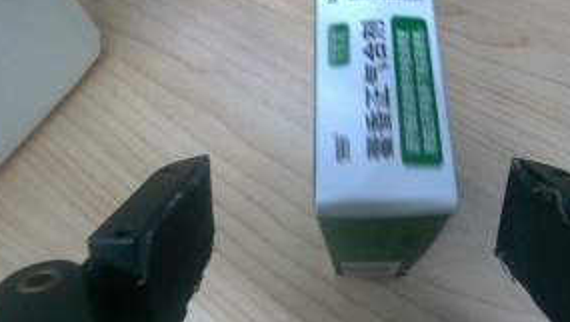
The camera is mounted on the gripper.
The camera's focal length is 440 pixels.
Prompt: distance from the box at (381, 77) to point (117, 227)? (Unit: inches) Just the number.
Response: 2.3

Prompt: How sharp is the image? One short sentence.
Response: The image is somewhat soft and low-resolution.

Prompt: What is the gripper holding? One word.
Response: Nothing

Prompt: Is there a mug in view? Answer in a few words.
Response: No, there's no mug.

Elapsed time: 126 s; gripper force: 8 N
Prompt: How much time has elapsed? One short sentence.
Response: The elapsed time is 126 s.

